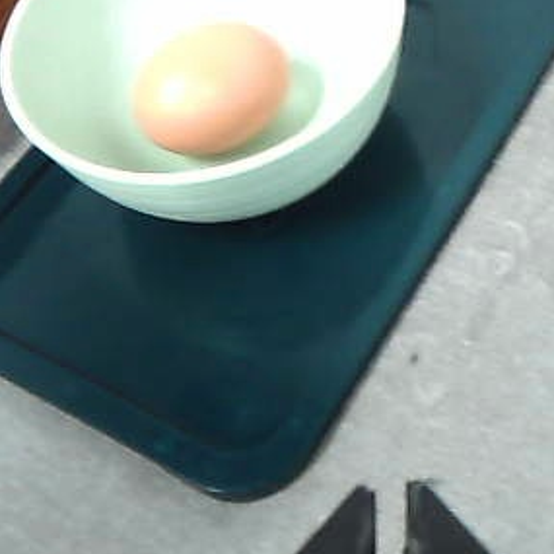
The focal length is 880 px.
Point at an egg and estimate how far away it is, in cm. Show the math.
Pixel: (212, 86)
Edge pixels: (156, 142), (265, 34)
Size in the image = √((265 − 156)² + (142 − 34)²) = 153 px
Actual size ≈ 5.4 cm
Distance = focal length × actual size ÷ size in the image = 880 × 5.4 ÷ 153 = 31.1 cm
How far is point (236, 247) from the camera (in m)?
0.32
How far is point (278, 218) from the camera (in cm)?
31.9
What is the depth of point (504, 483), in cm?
26.6
